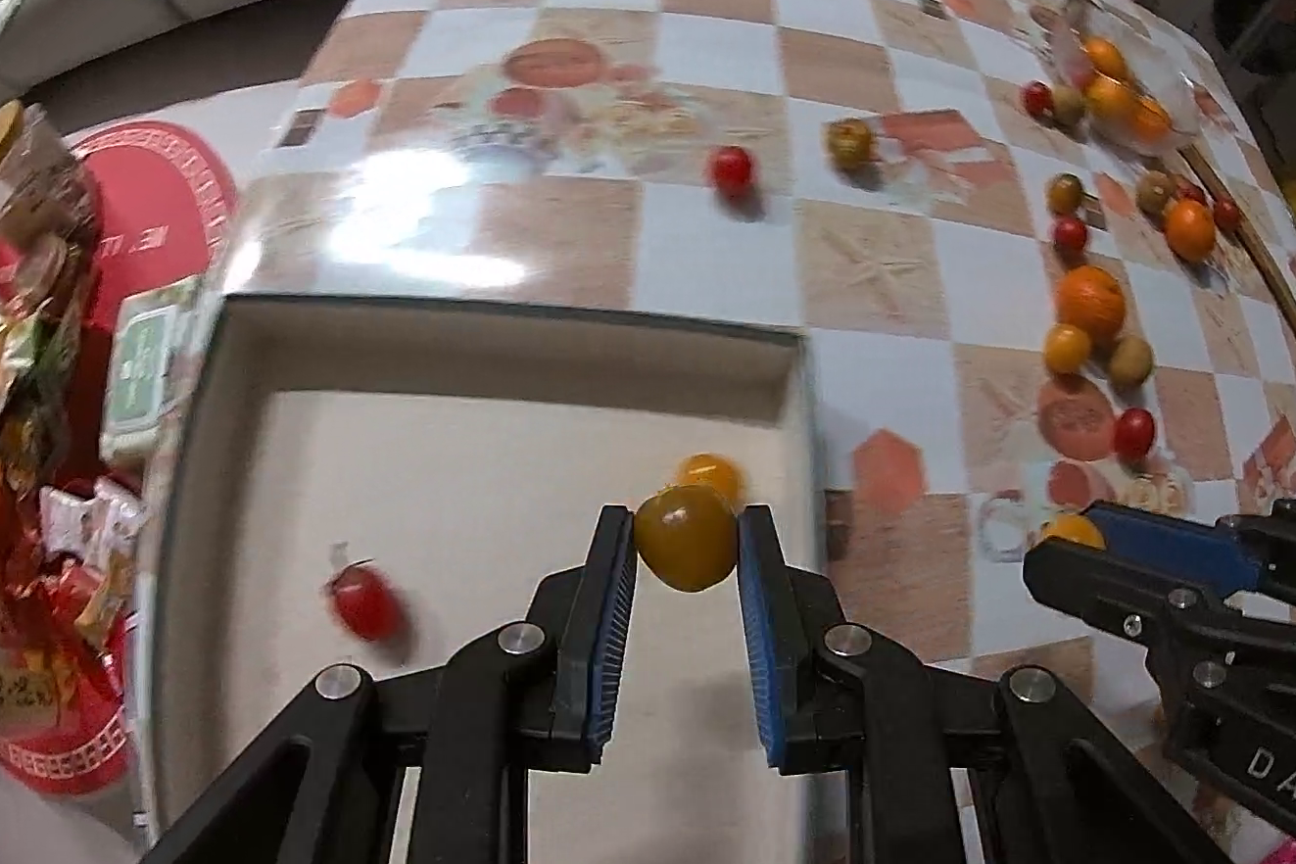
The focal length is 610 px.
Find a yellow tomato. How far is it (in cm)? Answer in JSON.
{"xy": [687, 538], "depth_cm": 11.0}
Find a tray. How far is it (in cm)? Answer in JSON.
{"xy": [505, 325], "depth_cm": 19.0}
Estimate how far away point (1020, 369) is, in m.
0.237
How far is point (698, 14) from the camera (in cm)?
29.8
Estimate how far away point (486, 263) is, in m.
0.227
